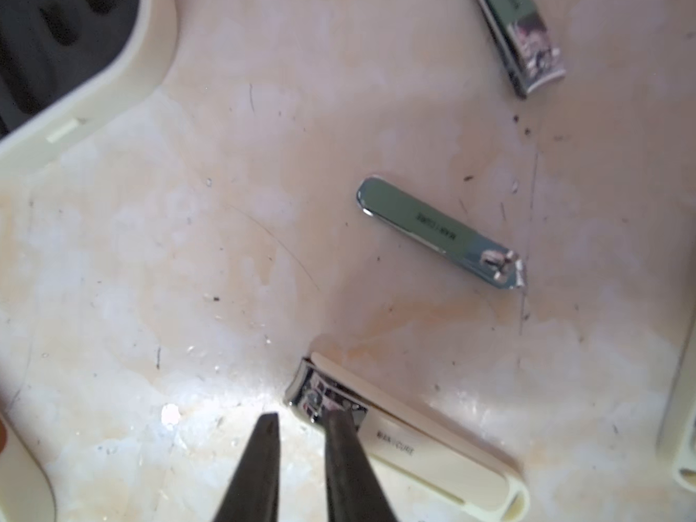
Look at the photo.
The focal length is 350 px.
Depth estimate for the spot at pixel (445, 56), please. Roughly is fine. Approx. 0.12 metres
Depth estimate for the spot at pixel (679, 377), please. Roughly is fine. Approx. 0.14 metres
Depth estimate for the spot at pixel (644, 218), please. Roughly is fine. Approx. 0.13 metres
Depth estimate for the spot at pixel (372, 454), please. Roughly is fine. Approx. 0.14 metres
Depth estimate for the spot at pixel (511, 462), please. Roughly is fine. Approx. 0.14 metres
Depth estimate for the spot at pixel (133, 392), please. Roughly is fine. Approx. 0.13 metres
